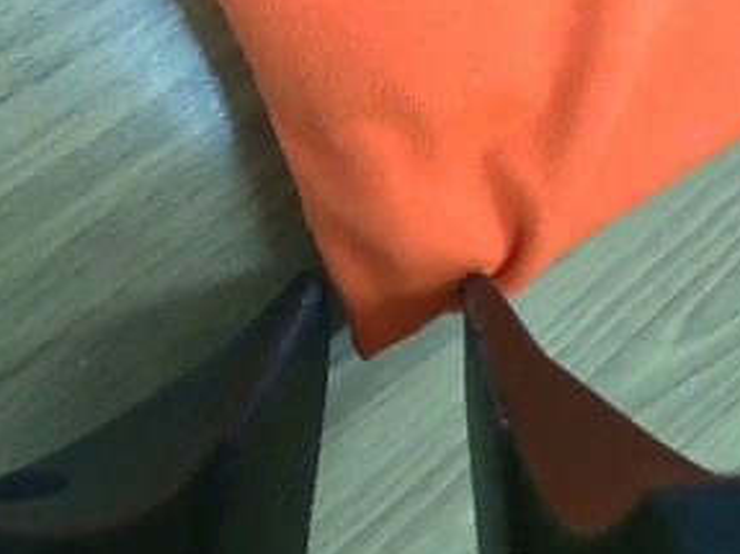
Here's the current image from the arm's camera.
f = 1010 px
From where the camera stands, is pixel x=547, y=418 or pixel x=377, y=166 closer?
pixel x=547, y=418
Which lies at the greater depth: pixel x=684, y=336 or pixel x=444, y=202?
pixel x=684, y=336
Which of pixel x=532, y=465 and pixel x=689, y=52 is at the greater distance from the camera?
pixel x=689, y=52
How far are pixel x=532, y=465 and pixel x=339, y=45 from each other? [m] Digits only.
0.067
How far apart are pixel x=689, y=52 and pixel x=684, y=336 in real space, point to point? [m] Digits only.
0.066
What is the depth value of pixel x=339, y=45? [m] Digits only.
0.127
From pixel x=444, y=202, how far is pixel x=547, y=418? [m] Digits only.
0.056
